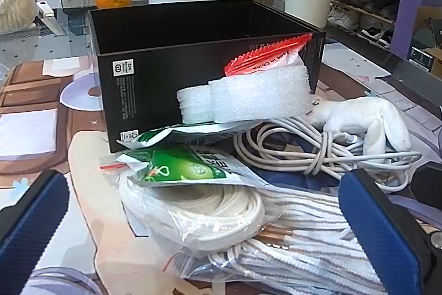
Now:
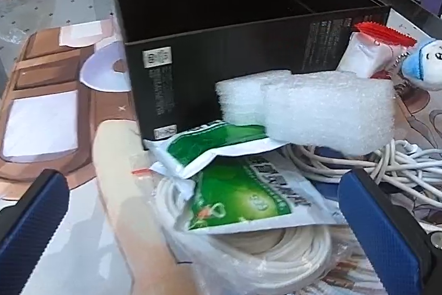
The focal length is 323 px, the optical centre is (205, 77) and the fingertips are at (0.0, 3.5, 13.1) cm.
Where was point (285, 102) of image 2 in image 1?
[225, 88]
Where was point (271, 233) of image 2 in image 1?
[211, 198]
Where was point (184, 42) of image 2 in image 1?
[146, 58]
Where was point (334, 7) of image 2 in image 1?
[276, 33]
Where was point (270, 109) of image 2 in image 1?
[216, 99]
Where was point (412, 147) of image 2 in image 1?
[350, 138]
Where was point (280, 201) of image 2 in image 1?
[217, 170]
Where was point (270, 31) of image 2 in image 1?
[221, 50]
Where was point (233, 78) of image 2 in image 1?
[191, 87]
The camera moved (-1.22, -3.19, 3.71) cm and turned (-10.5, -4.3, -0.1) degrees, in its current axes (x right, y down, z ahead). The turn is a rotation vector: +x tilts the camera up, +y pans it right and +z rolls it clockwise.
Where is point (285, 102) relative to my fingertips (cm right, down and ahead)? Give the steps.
In image 1: (225, 88)
Lens distortion: small
Corrected for the turn = (225, 88) rotated by (10.5, 4.3, 0.1) degrees = (250, 28)
Shift in y = 28 - 102 = -74 px
Pixels from centre = 28 - 77 = -49 px
Depth = (focal length · move down - pixels from centre · move ahead) / shift = (323 · (-3.19) - (-49) · 3.71) / (-74) = (-1030.37 - (-181.79)) / (-74) = -848.58 / (-74) = 11.5 cm
Right of the camera = (x - centre x) · depth / focal length = (285 - 205) · 11.5 / 323 = 2.8 cm
Down from the camera = (y - centre y) · depth / focal length = (102 - 77) · 11.5 / 323 = 0.9 cm
From the fingertips = (right, down, depth) - fingertips = (2.8, 0.9, 11.5) - (0.0, 3.5, 13.1) = (2.8, -2.6, -1.6) cm
Between the fingers? no
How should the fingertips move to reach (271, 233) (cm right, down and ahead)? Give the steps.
In image 1: (211, 198)
Lens distortion: too large to triangulate
Depth ≈ 11.5 cm
Right of the camera ≈ 2.6 cm
Down from the camera ≈ 6.2 cm
From the fingertips = (right, down, depth) - fingertips = (2.6, 6.2, 11.5) - (0.0, 3.5, 13.1) = (2.6, 2.7, -1.6) cm
Between the fingers? no
